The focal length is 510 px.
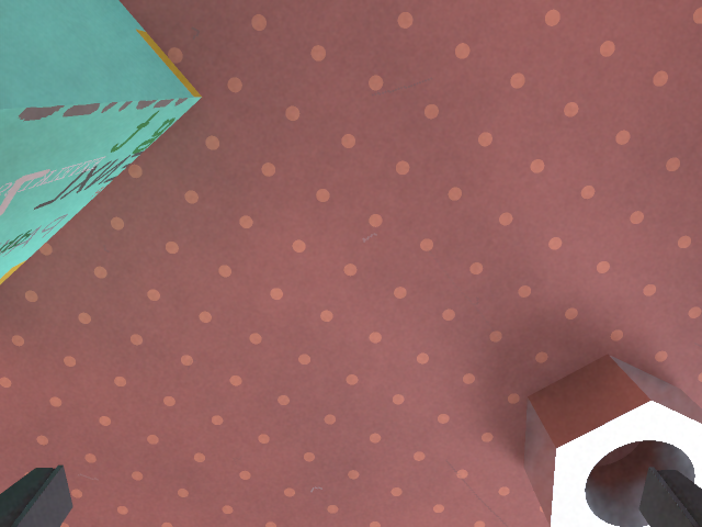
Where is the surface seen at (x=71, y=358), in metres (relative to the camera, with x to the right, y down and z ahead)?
(-0.059, 0.020, 0.108)

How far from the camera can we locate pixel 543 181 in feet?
0.313

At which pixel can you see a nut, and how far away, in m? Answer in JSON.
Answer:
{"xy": [600, 425], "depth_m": 0.092}

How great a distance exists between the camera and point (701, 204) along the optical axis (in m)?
0.096

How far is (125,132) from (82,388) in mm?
64

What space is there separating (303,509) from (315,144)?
0.084 m

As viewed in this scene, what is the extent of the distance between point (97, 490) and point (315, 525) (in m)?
0.051

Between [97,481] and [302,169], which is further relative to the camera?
[97,481]

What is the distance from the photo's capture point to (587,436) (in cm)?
9.3

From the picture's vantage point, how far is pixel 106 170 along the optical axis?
85 millimetres

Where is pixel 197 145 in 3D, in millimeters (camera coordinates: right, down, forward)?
(-28, -21, 94)

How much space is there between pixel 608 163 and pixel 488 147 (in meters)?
0.022

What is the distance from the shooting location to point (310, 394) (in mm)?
110

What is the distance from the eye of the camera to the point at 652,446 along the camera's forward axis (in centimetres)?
11.0

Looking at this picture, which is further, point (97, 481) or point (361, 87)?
point (97, 481)

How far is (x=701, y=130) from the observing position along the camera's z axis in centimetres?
9.2

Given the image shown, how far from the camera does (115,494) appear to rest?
11.9cm
